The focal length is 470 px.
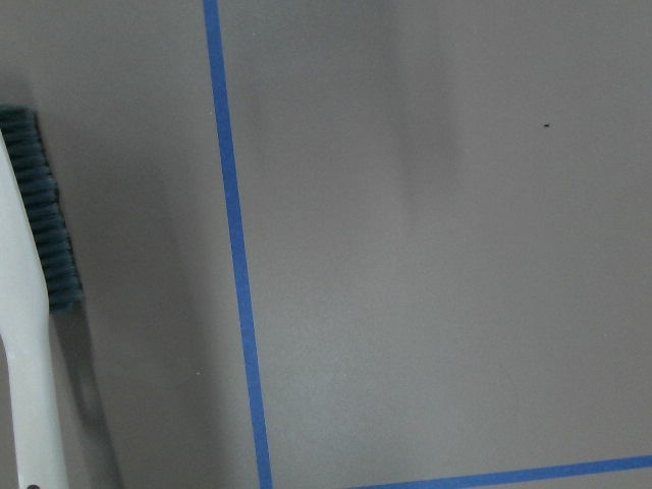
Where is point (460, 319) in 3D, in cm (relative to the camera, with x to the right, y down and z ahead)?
(10.0, 5.7, 35.4)

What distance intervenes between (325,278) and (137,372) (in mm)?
158

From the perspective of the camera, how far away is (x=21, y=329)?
0.29 meters

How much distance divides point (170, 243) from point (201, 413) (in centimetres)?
13.1

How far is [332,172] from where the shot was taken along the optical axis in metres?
0.34

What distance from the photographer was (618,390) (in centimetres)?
36.3

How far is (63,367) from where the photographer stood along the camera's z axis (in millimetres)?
353

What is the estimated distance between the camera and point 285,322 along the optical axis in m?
0.35

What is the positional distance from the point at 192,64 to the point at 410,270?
214 mm

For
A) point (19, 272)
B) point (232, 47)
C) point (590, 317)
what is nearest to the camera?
point (19, 272)

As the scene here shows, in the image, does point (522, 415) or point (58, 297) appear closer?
point (58, 297)

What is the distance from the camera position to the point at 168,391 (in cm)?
35.6

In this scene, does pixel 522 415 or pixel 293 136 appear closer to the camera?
pixel 293 136

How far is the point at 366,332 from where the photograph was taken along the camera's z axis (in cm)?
35.4

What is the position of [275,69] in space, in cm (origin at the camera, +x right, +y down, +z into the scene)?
(-3.6, -12.2, 33.1)

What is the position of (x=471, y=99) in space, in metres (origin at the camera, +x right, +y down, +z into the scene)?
(0.103, -0.103, 0.336)

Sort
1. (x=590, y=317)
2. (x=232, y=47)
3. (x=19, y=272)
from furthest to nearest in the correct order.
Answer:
(x=590, y=317) > (x=232, y=47) > (x=19, y=272)

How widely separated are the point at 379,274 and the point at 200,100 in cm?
17.9

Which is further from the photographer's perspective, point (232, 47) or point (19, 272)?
point (232, 47)

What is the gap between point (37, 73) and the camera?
32.9 centimetres

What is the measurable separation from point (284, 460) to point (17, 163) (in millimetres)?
290

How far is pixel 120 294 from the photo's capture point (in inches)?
13.68

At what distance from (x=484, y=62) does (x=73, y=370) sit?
0.38 meters
